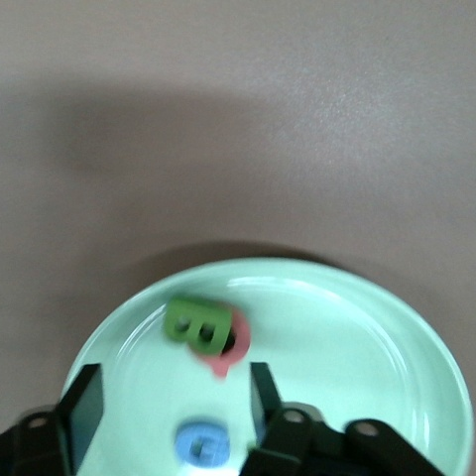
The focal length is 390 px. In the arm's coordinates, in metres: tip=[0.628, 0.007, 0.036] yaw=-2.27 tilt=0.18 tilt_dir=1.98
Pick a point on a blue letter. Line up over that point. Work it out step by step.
Blue letter: at (202, 442)
Spot straight below the gripper: (185, 331)
Gap right in the picture ≈ 0.008 m
Gap up in the picture ≈ -0.066 m
Picture right, in the arm's axes = (cos(yaw), sin(yaw)) = (cos(-2.27), sin(-2.27)) = (-0.644, -0.765)
Picture up, in the arm's axes = (-sin(yaw), cos(yaw)) = (0.765, -0.644)
Move = gap right * picture right + gap up * picture up = 0.008 * (-0.644, -0.765) + (-0.066) * (0.765, -0.644) = (-0.056, 0.036) m
Target = tip + move = (0.628, 0.007) + (-0.056, 0.036) = (0.572, 0.043) m
Length of the move = sqrt((-0.056)^2 + 0.036^2) = 0.067 m
Already lined up (within 0.02 m)? 0.067 >= 0.02, so no
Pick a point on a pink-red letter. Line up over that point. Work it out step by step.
Pink-red letter: at (238, 342)
Spot straight below the gripper: (185, 331)
Gap right in the picture ≈ 0.027 m
Gap up in the picture ≈ 0.001 m
Picture right, in the arm's axes = (cos(yaw), sin(yaw)) = (cos(-2.27), sin(-2.27)) = (-0.644, -0.765)
Picture up, in the arm's axes = (-sin(yaw), cos(yaw)) = (0.765, -0.644)
Move = gap right * picture right + gap up * picture up = 0.027 * (-0.644, -0.765) + 0.001 * (0.765, -0.644) = (-0.017, -0.021) m
Target = tip + move = (0.628, 0.007) + (-0.017, -0.021) = (0.611, -0.014) m
Length of the move = sqrt((-0.017)^2 + (-0.021)^2) = 0.027 m
Already lined up (within 0.02 m)? 0.027 >= 0.02, so no
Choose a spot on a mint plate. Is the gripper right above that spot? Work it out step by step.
Mint plate: at (357, 348)
Spot straight below the gripper: (185, 331)
Gap right in the picture ≈ 0.088 m
Gap up in the picture ≈ -0.005 m
Picture right, in the arm's axes = (cos(yaw), sin(yaw)) = (cos(-2.27), sin(-2.27)) = (-0.644, -0.765)
Picture up, in the arm's axes = (-sin(yaw), cos(yaw)) = (0.765, -0.644)
Move = gap right * picture right + gap up * picture up = 0.088 * (-0.644, -0.765) + (-0.005) * (0.765, -0.644) = (-0.060, -0.064) m
Target = tip + move = (0.628, 0.007) + (-0.060, -0.064) = (0.568, -0.057) m
Length of the move = sqrt((-0.060)^2 + (-0.064)^2) = 0.088 m
Lined up (within 0.02 m)? 0.088 >= 0.02, so no
